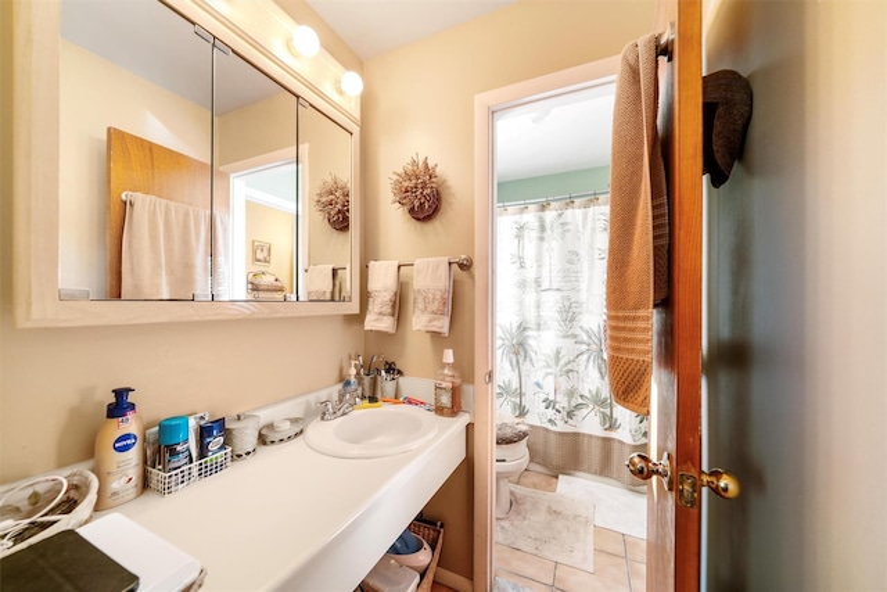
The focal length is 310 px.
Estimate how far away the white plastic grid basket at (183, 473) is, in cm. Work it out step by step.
Edges: (146, 483), (231, 461)
Real span ≈ 21.3 cm
Span in the image = √((231 - 146)² + (483 - 461)²) = 88 px
Depth = focal length × real span / span in the image = 310 × 21.3 / 88 = 75.0 cm
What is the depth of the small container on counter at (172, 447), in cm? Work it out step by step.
Edges: (170, 416), (175, 470)
Real span ≈ 12.8 cm
Span in the image = √((175 - 170)² + (470 - 416)²) = 54 px
Depth = focal length × real span / span in the image = 310 × 12.8 / 54 = 73.5 cm
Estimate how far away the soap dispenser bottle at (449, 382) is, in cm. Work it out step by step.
Edges: (447, 348), (447, 416)
Real span ≈ 27.0 cm
Span in the image = 416 - 348 = 68 px
Depth = focal length × real span / span in the image = 310 × 27.0 / 68 = 123.1 cm
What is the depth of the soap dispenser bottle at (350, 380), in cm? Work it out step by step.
Edges: (353, 360), (351, 404)
Real span ≈ 18.2 cm
Span in the image = √((353 - 351)² + (404 - 360)²) = 44 px
Depth = focal length × real span / span in the image = 310 × 18.2 / 44 = 128.2 cm
